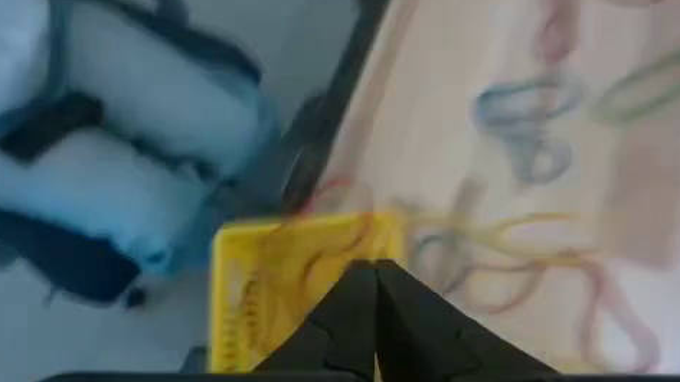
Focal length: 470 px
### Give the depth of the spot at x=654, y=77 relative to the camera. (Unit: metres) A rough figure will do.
Its depth is about 0.32 meters.

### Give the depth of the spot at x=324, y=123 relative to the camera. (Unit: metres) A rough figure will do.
Its depth is about 0.36 meters.

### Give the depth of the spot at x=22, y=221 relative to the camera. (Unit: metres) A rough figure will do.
Its depth is about 0.69 meters.

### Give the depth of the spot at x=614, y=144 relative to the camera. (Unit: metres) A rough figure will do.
Its depth is about 0.31 meters.

